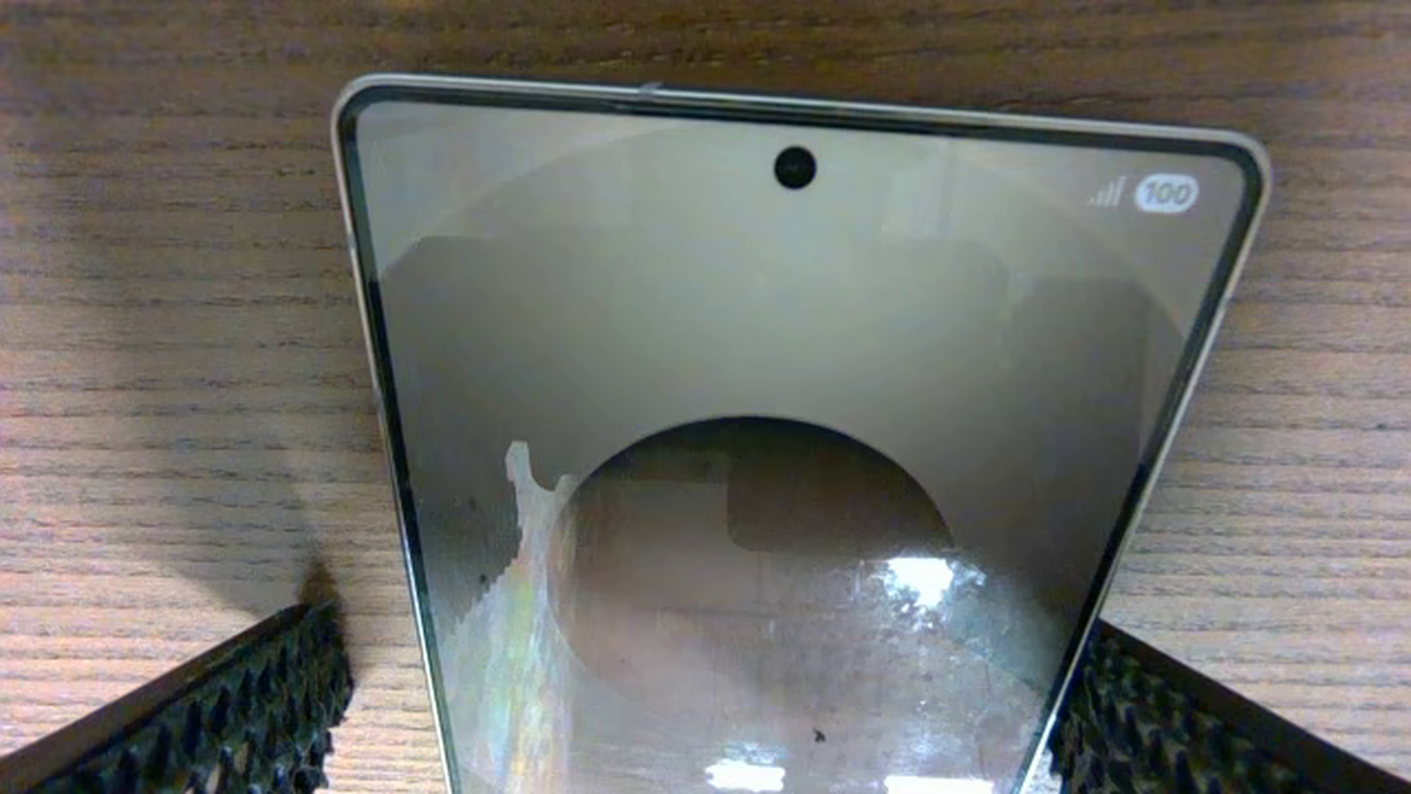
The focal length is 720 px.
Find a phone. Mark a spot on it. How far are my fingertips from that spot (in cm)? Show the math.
Where the fingertips would meet: pixel (702, 651), depth ≈ 9.5 cm
Phone: pixel (790, 334), depth ≈ 6.7 cm
Ahead = object depth − fingertip depth = 6.7 − 9.5 = -2.8 cm
Right of the fingertips ≈ 0.9 cm
Down from the fingertips ≈ -4.0 cm
Distance = √(ahead² + right² + down²) = √((-2.8)² + 0.9² + (-4.0)²) = 5.0 cm
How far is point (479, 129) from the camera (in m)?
0.060
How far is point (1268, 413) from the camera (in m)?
0.079
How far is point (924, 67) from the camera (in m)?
0.064
